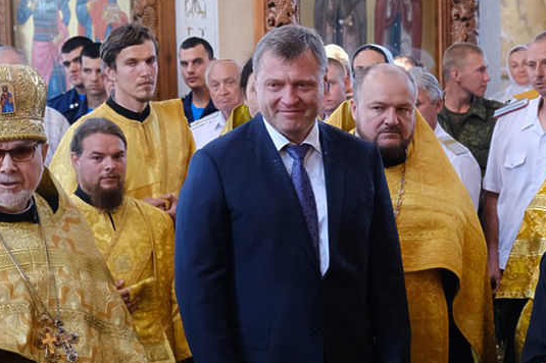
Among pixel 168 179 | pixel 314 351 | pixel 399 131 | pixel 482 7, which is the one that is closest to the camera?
pixel 314 351

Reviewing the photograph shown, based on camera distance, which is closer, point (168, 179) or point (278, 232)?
point (278, 232)

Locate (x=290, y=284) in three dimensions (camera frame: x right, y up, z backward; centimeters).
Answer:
(5, -30, -376)

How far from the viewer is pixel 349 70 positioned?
767cm

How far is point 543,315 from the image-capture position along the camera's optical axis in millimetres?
3744

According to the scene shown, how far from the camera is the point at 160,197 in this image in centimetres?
547

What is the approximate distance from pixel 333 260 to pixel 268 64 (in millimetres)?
625

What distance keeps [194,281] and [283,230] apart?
302 mm

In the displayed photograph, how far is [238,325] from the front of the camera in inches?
150

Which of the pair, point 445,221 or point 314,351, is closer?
point 314,351

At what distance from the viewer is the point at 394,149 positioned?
15.8 feet

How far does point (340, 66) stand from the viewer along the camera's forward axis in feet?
22.8

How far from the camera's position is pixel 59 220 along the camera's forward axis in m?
4.04

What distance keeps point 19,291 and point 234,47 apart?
4877 millimetres

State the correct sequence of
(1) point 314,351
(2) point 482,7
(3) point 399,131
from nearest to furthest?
(1) point 314,351
(3) point 399,131
(2) point 482,7

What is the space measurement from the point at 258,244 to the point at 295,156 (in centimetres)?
31

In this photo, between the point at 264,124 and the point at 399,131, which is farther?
the point at 399,131

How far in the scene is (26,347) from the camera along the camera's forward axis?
12.5 ft

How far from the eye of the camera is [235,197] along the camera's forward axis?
3.81m

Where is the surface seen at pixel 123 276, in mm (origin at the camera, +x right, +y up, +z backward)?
(-548, -351, -4716)

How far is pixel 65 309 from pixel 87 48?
389 cm

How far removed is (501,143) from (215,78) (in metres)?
1.70

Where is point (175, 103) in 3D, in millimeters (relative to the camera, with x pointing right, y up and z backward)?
(-475, 378, -6223)
